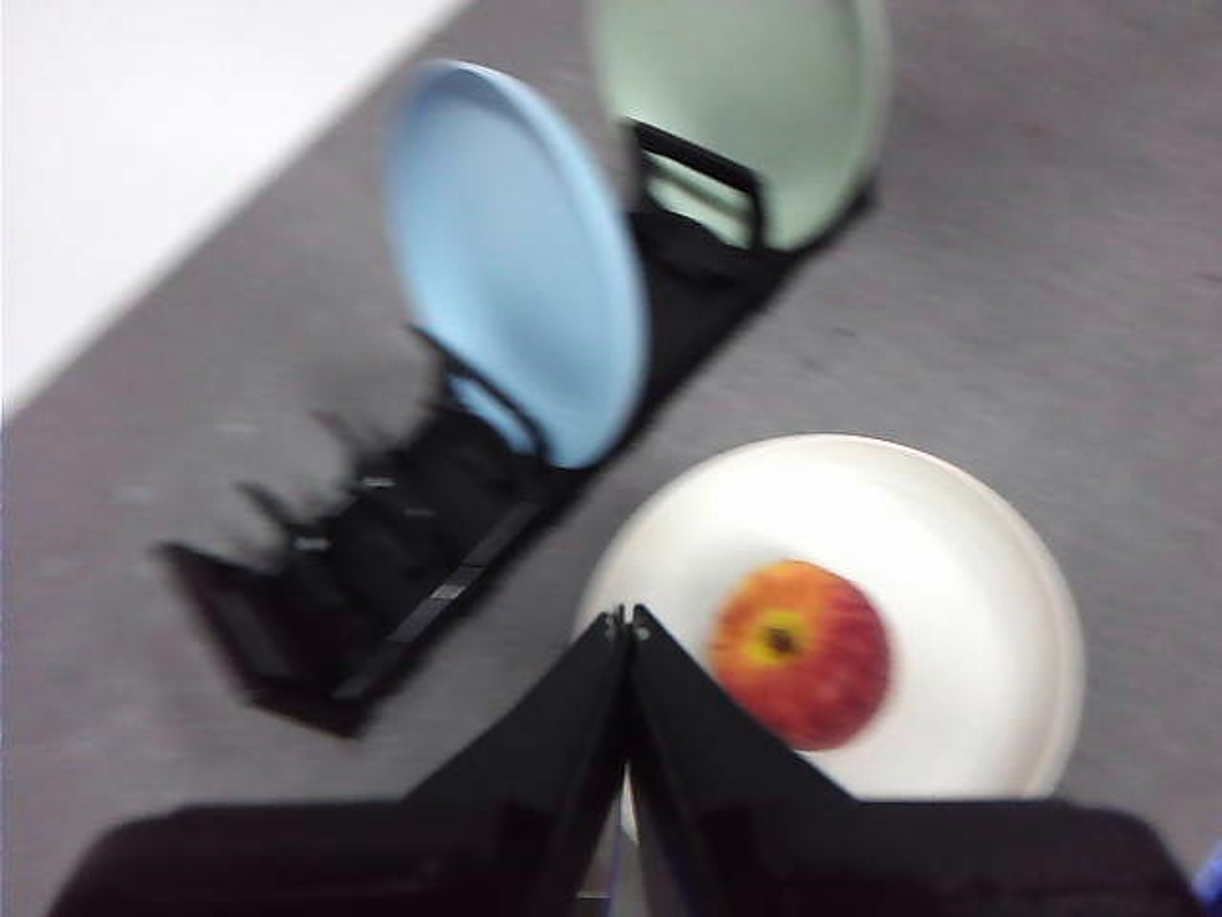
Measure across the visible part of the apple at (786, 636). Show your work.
Real size: about 6.8 cm
Edges: (734, 593), (877, 710)
Size in pixels = sqrt((877 - 734)^2 + (710 - 593)^2) = 185 px
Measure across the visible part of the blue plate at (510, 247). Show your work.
Real size: about 19.7 cm
Edges: (445, 62), (590, 463)
Size in pixels = sqrt((590 - 445)^2 + (463 - 62)^2) = 426 px
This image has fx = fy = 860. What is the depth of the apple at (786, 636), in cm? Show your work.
Depth = focal length * real size / size in pixels = 860 * 6.8 / 185 = 31.6 cm
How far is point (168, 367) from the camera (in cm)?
64.9
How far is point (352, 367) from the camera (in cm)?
58.2
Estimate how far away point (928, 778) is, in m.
0.34
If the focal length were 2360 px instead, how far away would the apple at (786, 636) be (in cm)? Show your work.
Depth = focal length * real size / size in pixels = 2360 * 6.8 / 185 = 86.7 cm
